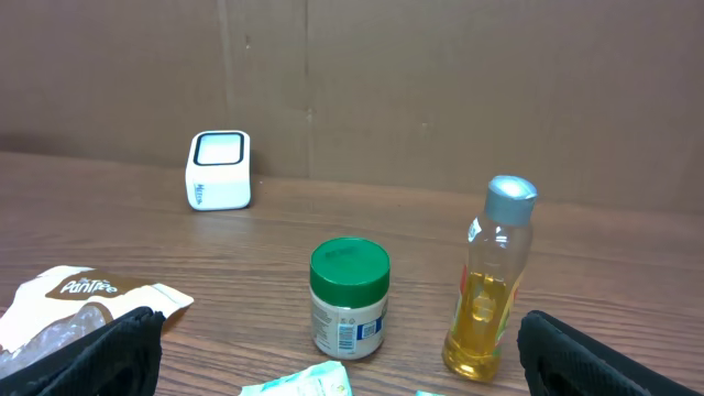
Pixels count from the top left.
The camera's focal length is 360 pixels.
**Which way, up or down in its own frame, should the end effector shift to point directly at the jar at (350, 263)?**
down

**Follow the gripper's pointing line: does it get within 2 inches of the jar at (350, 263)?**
no

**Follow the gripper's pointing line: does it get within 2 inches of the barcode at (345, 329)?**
no

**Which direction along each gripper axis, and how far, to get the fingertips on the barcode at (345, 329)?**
0.3 centimetres to the left / 14.0 centimetres down / 14.0 centimetres forward

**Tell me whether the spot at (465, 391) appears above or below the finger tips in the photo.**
below

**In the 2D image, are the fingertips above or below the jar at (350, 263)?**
below

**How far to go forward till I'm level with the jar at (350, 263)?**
16.5 centimetres

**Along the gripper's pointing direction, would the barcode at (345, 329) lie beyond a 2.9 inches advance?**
yes

